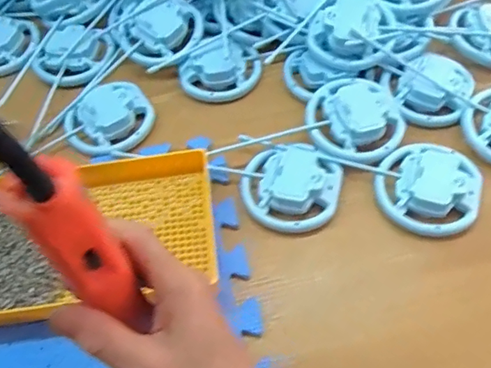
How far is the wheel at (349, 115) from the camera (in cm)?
51.7
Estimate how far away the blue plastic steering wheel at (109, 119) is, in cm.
55.7
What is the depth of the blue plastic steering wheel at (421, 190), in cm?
48.5
